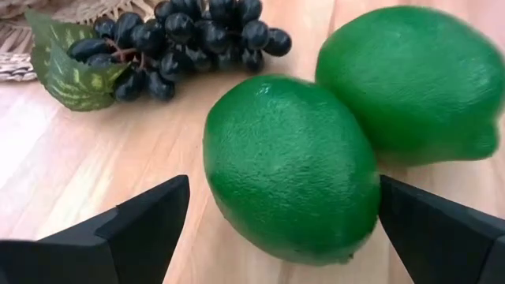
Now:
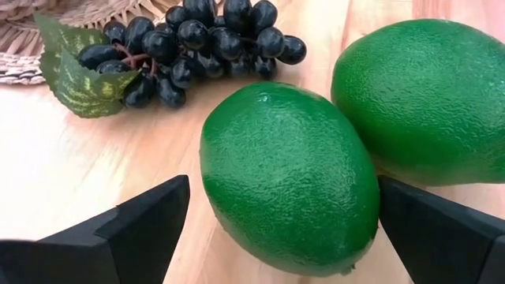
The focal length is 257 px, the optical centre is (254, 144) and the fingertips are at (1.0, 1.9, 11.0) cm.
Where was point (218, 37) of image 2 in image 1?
[205, 30]
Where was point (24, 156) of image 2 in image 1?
[17, 150]
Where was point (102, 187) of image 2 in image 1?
[93, 180]
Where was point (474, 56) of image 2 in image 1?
[447, 37]
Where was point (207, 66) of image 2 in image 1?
[194, 59]
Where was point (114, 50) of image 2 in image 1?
[104, 44]
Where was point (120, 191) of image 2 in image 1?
[110, 183]
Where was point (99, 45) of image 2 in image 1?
[89, 39]
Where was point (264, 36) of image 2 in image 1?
[249, 28]
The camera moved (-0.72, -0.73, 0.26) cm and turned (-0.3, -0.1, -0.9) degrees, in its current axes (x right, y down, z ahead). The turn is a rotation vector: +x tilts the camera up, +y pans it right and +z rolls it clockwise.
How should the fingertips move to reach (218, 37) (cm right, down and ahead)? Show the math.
Same point in image 1: (205, 30)
Lens distortion: small
Corrected for the turn = (205, 30) rotated by (0.3, 0.1, 0.9) degrees = (207, 28)
Disparity in x = 207 - 218 = -11 px
Pixels from centre = 207 - 254 = -47 px
Depth = (focal length * move right - pixels from centre * move ahead) / disparity = (257 * (-0.72) - (-47) * 0.26) / (-11) = (-185.04 - (-12.22)) / (-11) = -172.82 / (-11) = 15.7 cm
Right of the camera = (x - centre x) * depth / focal length = (218 - 254) * 15.7 / 257 = -2.2 cm
Down from the camera = (y - centre y) * depth / focal length = (37 - 144) * 15.7 / 257 = -6.5 cm
Offset = (right, down, depth) - fingertips = (-2.2, -6.5, 15.7) - (1.0, 1.9, 11.0) = (-3.2, -8.4, 4.7) cm
Would closing now pinch that exact spot? no
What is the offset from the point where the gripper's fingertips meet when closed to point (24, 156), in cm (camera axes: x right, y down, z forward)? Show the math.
Same point in image 1: (17, 150)
Lens distortion: small, but the shift is too small to rely on once the turn is undone
Estimated depth ≈ 17.3 cm
Right of the camera ≈ -15.7 cm
Down from the camera ≈ 0.8 cm
Offset = (right, down, depth) - fingertips = (-15.7, 0.8, 17.3) - (1.0, 1.9, 11.0) = (-16.7, -1.1, 6.3) cm
Would closing now pinch that exact spot? no
